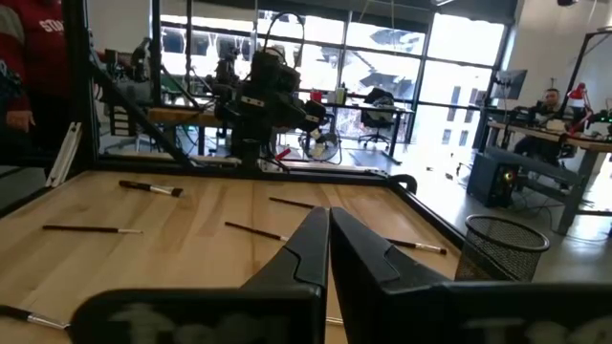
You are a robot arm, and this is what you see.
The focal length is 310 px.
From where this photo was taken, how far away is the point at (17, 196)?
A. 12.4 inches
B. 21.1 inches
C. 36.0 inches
B.
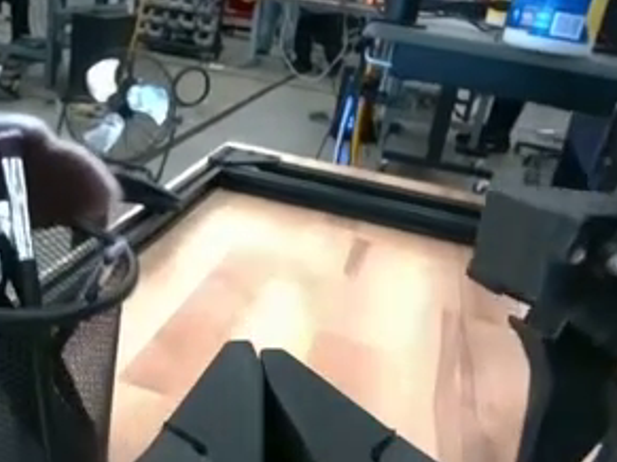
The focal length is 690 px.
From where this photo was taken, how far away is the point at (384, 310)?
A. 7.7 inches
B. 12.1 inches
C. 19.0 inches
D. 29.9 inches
C.
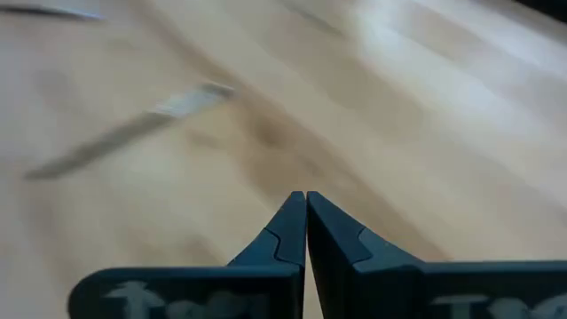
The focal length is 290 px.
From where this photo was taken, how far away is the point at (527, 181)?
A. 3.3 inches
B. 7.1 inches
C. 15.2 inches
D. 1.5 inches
B.
